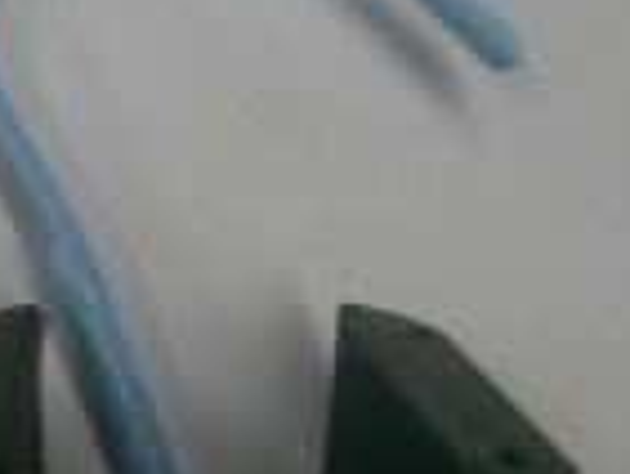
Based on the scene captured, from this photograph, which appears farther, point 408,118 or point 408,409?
point 408,118

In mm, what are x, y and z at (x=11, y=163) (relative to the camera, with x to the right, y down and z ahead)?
(-35, -9, 111)

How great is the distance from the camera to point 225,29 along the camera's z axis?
0.396 feet

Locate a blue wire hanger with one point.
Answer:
[96, 315]

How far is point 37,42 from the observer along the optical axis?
0.115 m

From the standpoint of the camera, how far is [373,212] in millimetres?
121

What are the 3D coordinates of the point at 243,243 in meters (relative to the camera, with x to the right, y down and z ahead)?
(-0.009, 0.001, 0.116)

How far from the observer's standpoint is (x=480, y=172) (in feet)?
0.410

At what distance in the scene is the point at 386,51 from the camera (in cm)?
12.5

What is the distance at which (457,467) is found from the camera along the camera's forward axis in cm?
7.1

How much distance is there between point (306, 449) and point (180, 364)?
1.8 centimetres

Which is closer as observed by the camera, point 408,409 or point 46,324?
point 408,409

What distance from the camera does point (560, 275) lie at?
0.411 ft

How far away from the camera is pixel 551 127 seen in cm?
12.8

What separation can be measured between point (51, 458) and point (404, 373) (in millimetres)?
45

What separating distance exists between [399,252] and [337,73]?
2.3 cm

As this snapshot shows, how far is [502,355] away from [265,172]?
0.116 ft
